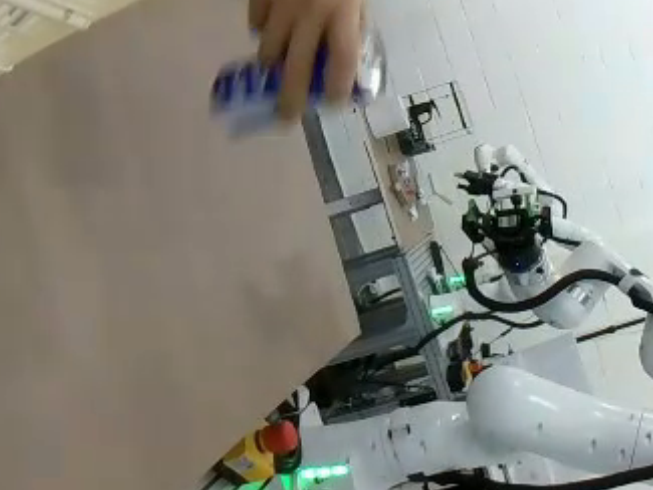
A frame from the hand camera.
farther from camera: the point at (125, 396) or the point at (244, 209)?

The point at (244, 209)

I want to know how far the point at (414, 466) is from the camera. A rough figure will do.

104 cm

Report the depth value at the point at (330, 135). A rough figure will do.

458 cm

